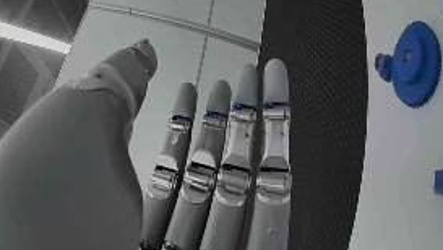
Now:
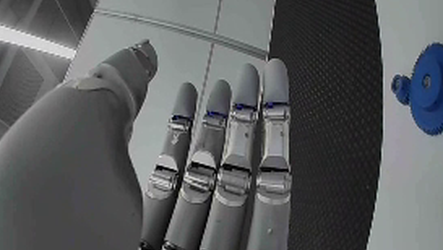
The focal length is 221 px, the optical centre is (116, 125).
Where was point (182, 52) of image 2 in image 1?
[176, 45]
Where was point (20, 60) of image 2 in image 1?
[15, 56]
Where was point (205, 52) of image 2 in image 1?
[199, 46]
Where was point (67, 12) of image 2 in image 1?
[61, 6]
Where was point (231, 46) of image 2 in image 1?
[223, 38]
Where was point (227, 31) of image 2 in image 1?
[220, 23]
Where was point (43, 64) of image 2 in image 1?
[38, 59]
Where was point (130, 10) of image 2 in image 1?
[124, 4]
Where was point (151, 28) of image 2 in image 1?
[145, 21]
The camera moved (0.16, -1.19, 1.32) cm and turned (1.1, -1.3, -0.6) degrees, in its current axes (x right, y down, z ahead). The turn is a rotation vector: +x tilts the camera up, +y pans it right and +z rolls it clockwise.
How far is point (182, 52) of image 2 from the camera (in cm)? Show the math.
In image 1: (176, 45)
Lens distortion: too large to triangulate
Depth by eye: about 120.2 cm
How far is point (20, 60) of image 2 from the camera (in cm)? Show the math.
In image 1: (15, 56)
Lens distortion: too large to triangulate
Depth by eye: about 280.5 cm
